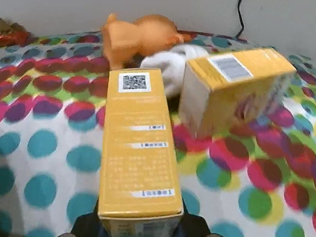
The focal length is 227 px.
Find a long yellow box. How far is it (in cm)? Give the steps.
Pixel: (138, 147)
Edge pixels: (101, 157), (176, 157)
Apparent size = 176 − 101 = 75 px
Actual size ≈ 2.9 cm
Depth = focal length × actual size / apparent size = 227 × 2.9 / 75 = 8.8 cm
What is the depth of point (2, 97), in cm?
19.6
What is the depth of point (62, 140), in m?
0.159
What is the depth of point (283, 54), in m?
0.246
